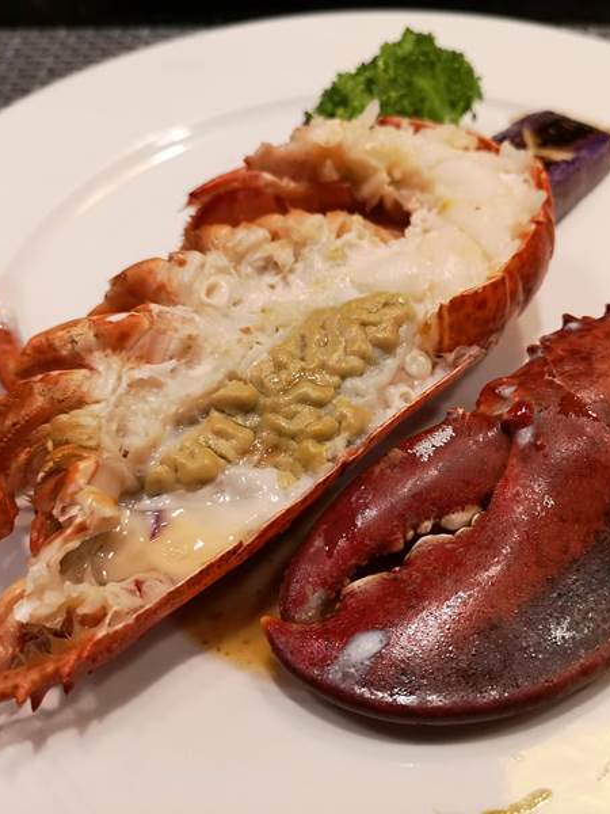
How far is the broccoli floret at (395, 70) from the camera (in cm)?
28.8
